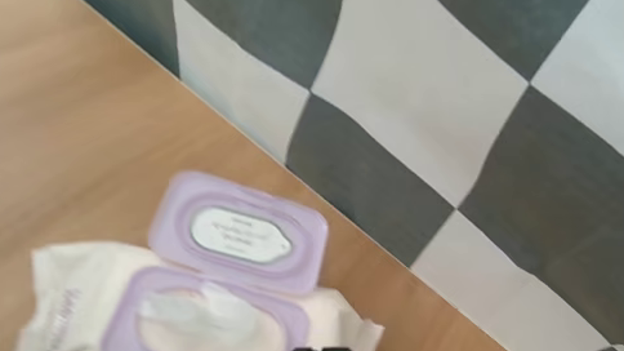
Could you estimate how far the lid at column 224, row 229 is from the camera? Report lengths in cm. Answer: Approximately 34.0 cm.
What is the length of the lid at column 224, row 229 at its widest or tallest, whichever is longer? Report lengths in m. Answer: Approximately 0.112 m.
